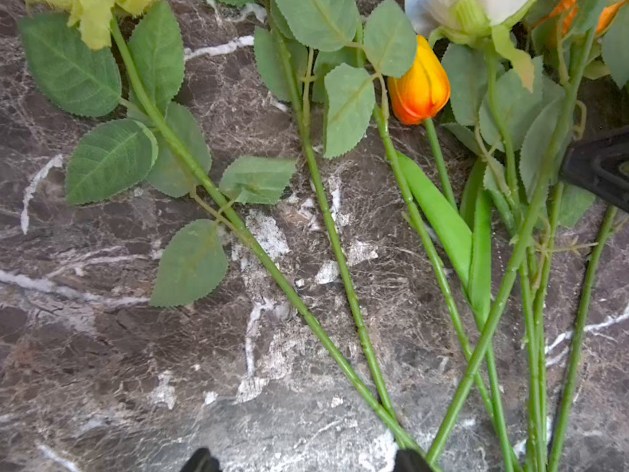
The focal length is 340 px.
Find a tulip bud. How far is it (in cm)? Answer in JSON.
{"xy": [419, 92], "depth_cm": 19.4}
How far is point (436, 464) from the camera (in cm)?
19.9
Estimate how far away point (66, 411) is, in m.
0.171
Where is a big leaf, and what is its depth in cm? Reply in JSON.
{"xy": [74, 73], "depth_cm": 17.3}
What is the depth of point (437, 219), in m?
0.205
